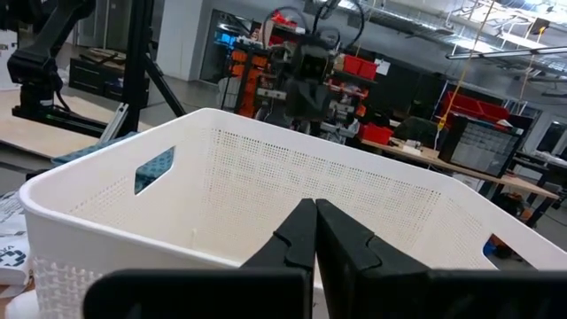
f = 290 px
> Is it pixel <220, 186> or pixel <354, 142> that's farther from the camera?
pixel <354, 142>
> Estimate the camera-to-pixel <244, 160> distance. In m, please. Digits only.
0.397
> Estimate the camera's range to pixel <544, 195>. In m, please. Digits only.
2.279
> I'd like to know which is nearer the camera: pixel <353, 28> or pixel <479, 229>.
pixel <479, 229>
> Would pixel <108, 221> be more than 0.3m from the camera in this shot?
No
